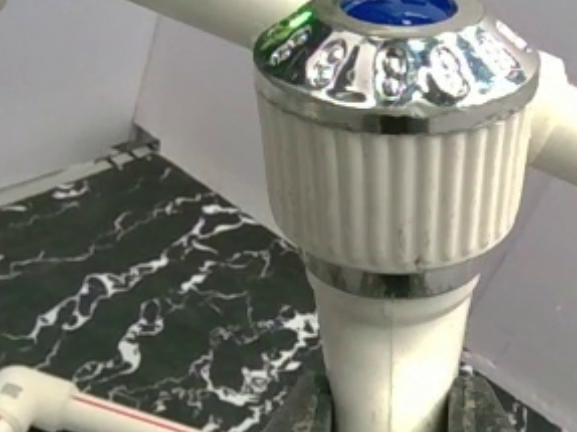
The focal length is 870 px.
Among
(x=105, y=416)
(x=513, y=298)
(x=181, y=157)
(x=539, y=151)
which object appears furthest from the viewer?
(x=181, y=157)

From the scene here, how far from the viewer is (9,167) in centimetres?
83.5

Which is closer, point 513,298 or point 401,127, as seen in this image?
point 401,127

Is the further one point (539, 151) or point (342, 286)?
point (539, 151)

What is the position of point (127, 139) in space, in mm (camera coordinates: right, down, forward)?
(-159, -76, 946)

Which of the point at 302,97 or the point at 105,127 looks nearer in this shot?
the point at 302,97

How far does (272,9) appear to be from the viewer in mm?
226

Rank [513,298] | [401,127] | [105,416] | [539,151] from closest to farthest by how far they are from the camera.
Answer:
[401,127] < [539,151] < [105,416] < [513,298]

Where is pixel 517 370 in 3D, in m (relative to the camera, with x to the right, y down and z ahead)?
(0.209, 0.141, 0.768)

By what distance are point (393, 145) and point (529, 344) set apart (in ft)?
2.276

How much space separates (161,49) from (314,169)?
805 mm

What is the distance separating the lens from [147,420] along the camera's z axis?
1.885ft

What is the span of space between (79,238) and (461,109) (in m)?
0.674

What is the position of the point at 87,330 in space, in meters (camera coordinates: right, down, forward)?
(-0.143, 0.085, 0.663)

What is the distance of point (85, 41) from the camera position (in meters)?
0.821

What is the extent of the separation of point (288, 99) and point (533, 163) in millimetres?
146

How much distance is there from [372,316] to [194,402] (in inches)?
21.19

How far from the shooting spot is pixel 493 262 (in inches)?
29.51

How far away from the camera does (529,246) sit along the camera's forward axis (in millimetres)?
727

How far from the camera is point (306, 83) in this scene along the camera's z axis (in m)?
0.104

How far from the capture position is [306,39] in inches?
4.25

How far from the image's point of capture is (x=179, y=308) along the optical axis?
71.4cm

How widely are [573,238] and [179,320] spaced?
327mm
